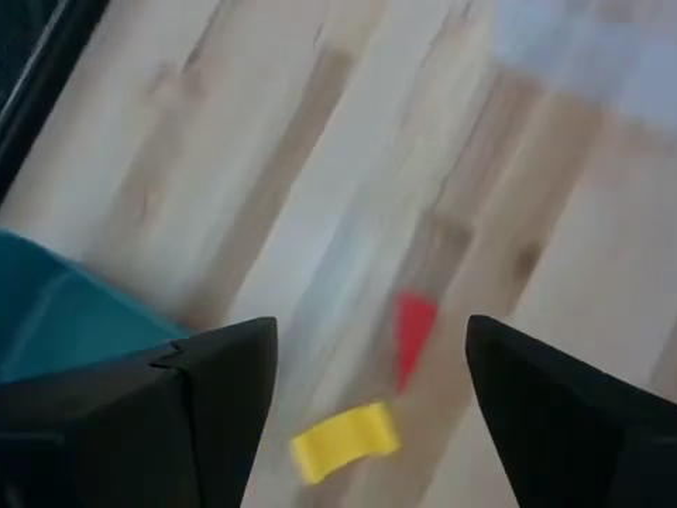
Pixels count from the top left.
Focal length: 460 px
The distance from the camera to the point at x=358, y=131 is thirty-three centimetres.
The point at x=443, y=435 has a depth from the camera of twenty-nine centimetres.
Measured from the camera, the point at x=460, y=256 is thirty-one centimetres away.
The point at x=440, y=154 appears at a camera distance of thirty-two centimetres.
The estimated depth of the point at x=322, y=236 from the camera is thirty-two centimetres.
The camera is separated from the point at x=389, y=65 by thirty-four centimetres.
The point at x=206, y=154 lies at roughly thirty-five centimetres from the camera.
